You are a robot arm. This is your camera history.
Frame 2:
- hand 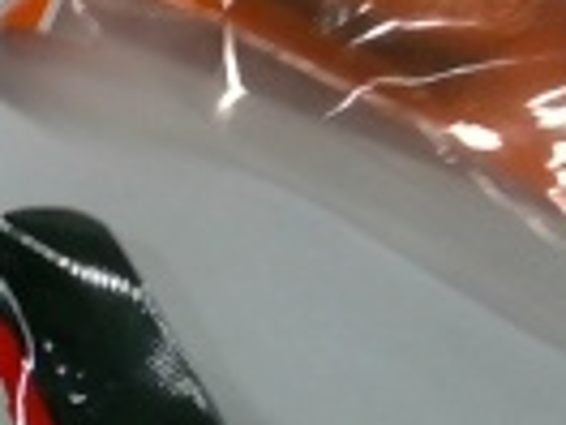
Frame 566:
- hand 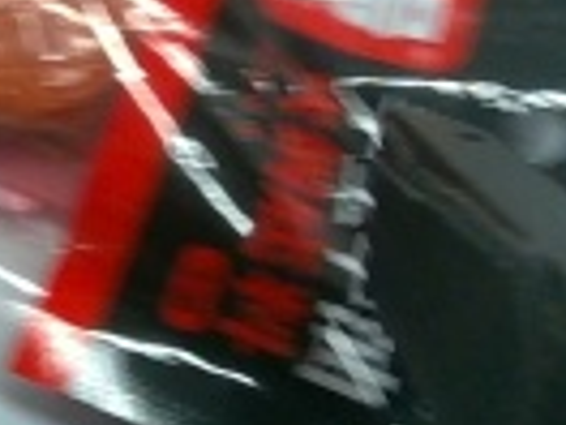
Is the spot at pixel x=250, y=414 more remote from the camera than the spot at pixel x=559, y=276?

Yes.

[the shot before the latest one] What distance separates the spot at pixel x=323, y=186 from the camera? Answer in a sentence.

The spot at pixel x=323, y=186 sits about 17.1 cm away.

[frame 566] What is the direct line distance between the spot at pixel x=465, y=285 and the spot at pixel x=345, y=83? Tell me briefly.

Roughly 5.9 cm.

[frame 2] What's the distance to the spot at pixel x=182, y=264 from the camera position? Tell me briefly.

Around 16.0 cm.

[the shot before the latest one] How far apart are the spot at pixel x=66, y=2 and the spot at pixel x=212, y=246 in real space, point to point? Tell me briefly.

About 5.1 cm.

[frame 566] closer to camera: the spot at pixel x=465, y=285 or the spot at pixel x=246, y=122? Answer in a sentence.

The spot at pixel x=465, y=285 is nearer.

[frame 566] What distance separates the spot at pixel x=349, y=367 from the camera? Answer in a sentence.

I'd estimate 11.5 cm.

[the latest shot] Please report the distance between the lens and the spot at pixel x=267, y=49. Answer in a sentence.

It's about 13.7 cm away.

